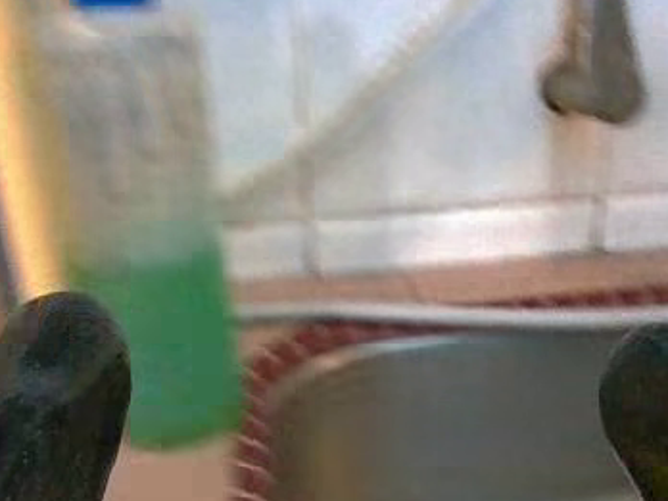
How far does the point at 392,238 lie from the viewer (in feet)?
1.63

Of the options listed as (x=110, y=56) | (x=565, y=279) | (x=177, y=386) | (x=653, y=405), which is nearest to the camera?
(x=653, y=405)

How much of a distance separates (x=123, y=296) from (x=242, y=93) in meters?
0.20

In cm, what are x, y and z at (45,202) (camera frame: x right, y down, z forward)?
(-10.8, -1.8, 28.6)

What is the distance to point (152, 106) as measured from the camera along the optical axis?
0.896 ft

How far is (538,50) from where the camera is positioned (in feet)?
1.54

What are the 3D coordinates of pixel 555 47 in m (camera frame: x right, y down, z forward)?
(0.131, -0.121, 0.469)

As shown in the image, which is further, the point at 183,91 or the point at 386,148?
the point at 386,148

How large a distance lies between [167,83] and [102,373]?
0.20 meters

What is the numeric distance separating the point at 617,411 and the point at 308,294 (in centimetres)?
37.6

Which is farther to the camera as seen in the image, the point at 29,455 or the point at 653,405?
the point at 653,405

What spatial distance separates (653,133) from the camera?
49.6 centimetres

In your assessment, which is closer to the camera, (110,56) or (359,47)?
(110,56)

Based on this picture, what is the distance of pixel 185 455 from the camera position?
1.032 ft

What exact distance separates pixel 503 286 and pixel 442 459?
0.11 metres

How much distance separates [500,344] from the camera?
428mm

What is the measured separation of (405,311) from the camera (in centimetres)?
42.9

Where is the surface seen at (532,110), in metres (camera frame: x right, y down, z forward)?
(0.121, -0.086, 0.482)

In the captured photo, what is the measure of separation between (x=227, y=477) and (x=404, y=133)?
253 mm

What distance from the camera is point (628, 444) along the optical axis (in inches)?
3.82

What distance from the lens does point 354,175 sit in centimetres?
48.2

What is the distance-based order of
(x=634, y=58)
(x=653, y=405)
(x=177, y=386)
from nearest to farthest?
1. (x=653, y=405)
2. (x=177, y=386)
3. (x=634, y=58)

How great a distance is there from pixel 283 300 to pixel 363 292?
0.163ft
